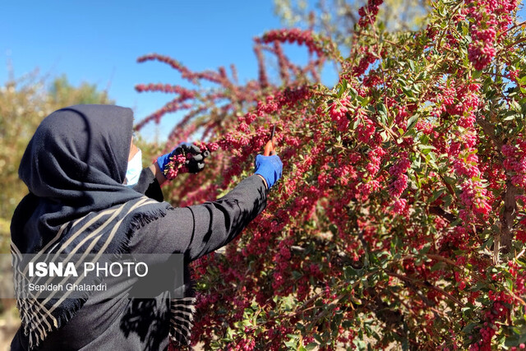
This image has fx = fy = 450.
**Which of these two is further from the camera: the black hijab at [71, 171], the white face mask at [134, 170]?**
The white face mask

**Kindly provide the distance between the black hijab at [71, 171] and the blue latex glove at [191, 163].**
0.44 m

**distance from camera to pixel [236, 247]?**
1.68 m

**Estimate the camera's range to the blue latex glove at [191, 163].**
1.42 m

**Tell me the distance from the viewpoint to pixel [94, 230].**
1.02 m

